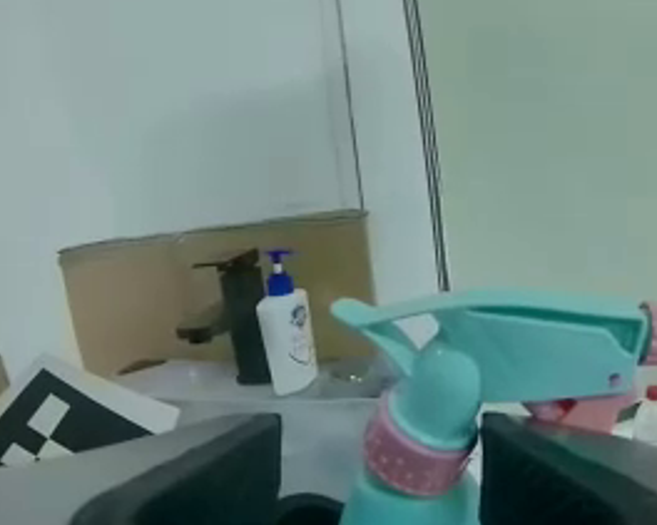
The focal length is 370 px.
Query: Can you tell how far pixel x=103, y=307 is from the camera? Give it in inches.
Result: 26.1 inches.
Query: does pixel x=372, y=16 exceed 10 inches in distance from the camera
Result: Yes.
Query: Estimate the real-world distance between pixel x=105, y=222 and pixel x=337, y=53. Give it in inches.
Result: 19.7 inches.
